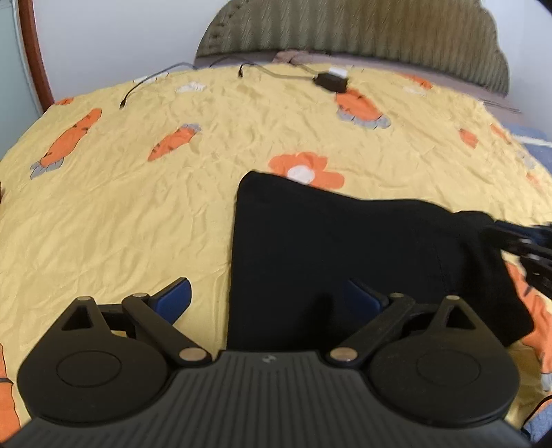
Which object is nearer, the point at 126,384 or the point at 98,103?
the point at 126,384

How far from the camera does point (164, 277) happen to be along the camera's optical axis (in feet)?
0.691

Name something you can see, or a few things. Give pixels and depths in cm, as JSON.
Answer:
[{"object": "olive headboard", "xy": [345, 31], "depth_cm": 88.1}, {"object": "black charger block", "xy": [331, 82], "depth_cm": 51.4}, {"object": "yellow bedspread", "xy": [137, 214], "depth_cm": 26.0}]

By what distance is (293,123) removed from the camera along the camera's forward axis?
0.403 metres

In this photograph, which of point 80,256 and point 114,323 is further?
point 80,256

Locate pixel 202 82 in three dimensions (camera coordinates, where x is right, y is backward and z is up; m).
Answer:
(-0.166, -0.555, 0.335)

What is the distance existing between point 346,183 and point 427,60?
1.337 metres

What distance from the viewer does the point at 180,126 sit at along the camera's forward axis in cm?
39.6

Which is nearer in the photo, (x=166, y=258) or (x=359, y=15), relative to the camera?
(x=166, y=258)

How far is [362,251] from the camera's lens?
8.50 inches

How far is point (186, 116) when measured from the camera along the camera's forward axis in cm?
42.3

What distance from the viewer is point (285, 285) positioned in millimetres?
196

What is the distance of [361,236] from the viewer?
22.8 centimetres

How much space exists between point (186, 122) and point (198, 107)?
0.219ft

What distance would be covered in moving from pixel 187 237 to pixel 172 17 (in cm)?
101.0

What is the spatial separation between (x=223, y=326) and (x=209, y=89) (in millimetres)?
516

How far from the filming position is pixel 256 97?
482 millimetres

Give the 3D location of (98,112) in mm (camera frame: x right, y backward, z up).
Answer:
(-403, -466, 248)
